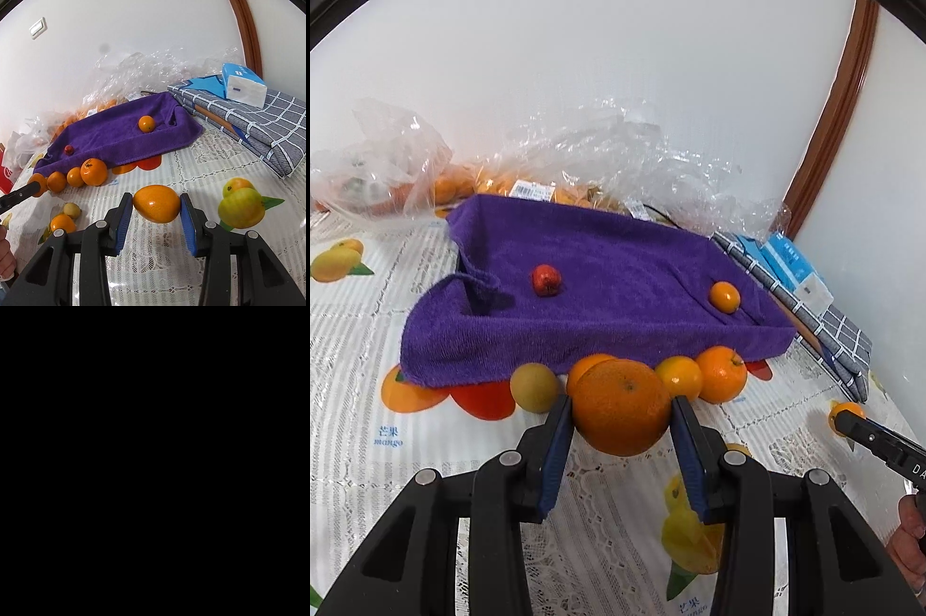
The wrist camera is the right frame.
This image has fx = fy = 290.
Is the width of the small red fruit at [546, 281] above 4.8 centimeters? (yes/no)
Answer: No
